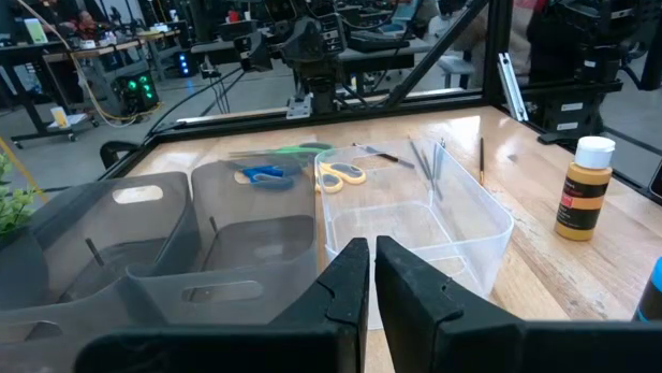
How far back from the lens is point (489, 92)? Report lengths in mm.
The depth is 719mm.
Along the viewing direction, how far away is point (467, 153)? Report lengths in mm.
540mm, roughly.
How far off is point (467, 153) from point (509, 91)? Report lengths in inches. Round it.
Straight line: 9in.
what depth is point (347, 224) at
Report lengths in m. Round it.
Around 0.41m.
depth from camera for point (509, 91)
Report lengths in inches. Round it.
It's about 26in away.
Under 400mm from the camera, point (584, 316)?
Yes.
